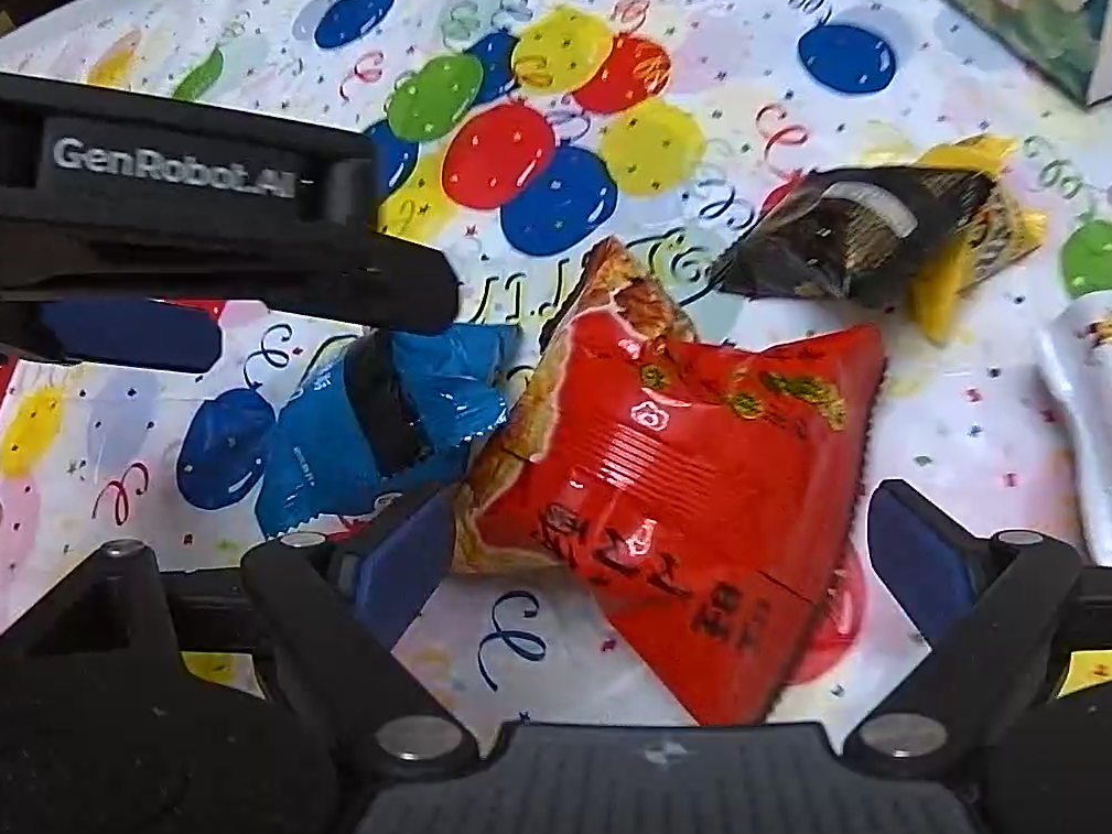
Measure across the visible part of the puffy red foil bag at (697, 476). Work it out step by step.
Actual size ≈ 8.3 cm
Endpoints: (527, 385), (841, 554)
Apparent size = sqrt((841 - 527)^2 + (554 - 385)^2) = 357 px
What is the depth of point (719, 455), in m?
0.172
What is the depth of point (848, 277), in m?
0.202
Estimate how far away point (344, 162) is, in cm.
10.7
